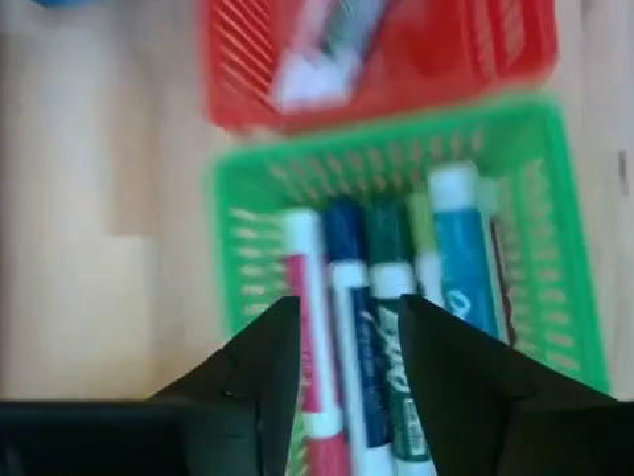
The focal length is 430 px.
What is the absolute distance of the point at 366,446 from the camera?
0.543ft

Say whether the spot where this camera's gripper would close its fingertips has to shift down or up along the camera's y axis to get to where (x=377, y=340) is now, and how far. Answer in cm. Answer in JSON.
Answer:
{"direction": "down", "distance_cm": 2.0}

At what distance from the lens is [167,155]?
21.3cm

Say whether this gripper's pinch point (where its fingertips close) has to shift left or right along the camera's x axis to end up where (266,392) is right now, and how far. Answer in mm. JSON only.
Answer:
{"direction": "left", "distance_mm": 17}

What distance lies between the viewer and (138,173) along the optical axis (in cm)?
21.6

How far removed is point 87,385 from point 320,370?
0.418 ft

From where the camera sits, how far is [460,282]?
149mm

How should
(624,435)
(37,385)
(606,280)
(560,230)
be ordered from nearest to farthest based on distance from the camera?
(624,435) < (560,230) < (606,280) < (37,385)

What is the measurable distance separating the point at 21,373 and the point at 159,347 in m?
0.08

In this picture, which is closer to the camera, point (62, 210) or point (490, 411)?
point (490, 411)

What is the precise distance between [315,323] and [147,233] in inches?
3.96

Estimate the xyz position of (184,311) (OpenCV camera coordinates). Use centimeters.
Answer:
(-6.5, 3.6, 20.7)

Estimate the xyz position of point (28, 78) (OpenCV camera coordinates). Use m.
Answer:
(-0.158, -0.087, 0.231)

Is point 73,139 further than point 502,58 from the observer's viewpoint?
Yes

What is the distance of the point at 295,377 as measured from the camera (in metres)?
0.09

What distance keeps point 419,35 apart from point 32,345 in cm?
24.7

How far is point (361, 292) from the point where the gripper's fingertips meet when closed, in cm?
6.2

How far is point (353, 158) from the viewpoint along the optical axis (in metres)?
0.15

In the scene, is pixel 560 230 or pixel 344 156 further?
pixel 344 156

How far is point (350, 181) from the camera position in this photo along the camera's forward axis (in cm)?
17.0

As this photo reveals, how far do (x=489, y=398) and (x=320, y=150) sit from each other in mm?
99

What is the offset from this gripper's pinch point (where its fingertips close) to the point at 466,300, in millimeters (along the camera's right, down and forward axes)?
(42, 2, 38)

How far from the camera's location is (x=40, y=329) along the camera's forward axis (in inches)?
8.73

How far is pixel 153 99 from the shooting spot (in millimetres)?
216

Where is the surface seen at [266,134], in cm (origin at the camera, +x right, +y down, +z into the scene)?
(-1.7, -3.5, 14.6)

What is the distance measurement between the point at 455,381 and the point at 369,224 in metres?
0.10

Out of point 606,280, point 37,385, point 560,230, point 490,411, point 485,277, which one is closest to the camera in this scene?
point 490,411
